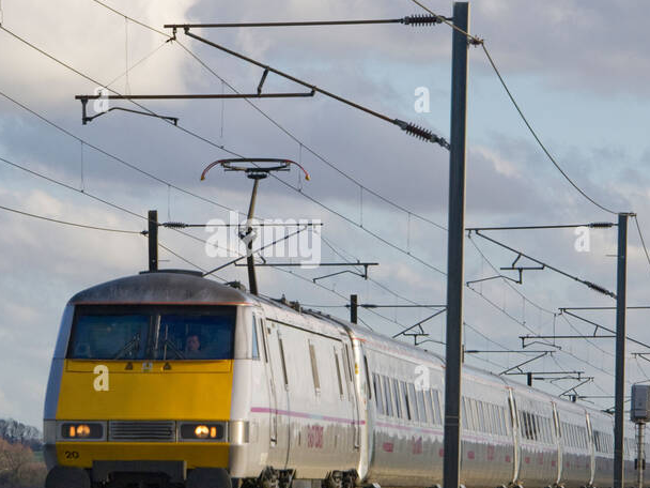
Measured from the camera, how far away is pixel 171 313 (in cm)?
2095

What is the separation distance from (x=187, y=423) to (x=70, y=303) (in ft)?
7.83

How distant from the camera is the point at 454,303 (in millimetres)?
21897

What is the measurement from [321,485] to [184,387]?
5630mm

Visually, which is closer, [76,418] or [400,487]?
[76,418]

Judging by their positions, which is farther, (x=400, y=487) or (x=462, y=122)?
(x=400, y=487)

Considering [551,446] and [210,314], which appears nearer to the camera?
[210,314]

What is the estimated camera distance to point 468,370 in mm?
37148

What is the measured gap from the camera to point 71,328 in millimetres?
20945

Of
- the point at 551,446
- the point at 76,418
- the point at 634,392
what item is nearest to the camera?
the point at 76,418

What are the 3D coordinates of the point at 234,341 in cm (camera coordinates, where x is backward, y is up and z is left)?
(-2076, -125, 116)

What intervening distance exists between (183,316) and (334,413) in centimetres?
515

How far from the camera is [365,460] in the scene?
2758cm

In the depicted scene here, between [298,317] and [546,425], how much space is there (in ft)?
83.2

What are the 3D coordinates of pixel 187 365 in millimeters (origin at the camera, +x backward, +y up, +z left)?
(-20601, -1545, 1748)

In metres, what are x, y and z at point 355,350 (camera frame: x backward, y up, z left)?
(-27.58, -1.81, -0.52)

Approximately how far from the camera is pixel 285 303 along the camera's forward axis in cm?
2453

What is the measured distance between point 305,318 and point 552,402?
87.2ft

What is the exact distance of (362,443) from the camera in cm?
2734

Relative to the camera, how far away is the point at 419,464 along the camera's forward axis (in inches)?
1257

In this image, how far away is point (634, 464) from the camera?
202 ft

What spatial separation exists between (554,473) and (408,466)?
18879mm

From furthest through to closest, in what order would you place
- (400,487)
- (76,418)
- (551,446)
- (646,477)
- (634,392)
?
(646,477) > (551,446) > (634,392) > (400,487) > (76,418)
